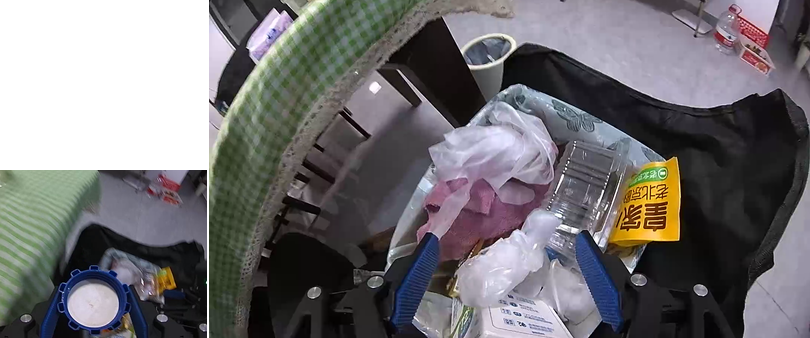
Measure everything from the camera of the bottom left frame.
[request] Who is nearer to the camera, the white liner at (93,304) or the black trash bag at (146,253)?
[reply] the white liner
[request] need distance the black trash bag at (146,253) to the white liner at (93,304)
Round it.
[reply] 20 in
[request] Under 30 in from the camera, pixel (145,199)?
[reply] no
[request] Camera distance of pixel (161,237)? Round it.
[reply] 58 in
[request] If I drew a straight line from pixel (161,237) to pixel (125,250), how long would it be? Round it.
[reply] 41 in
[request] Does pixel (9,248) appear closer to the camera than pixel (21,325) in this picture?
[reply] no
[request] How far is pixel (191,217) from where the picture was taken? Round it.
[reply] 78 in
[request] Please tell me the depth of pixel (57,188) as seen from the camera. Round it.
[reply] 10 in
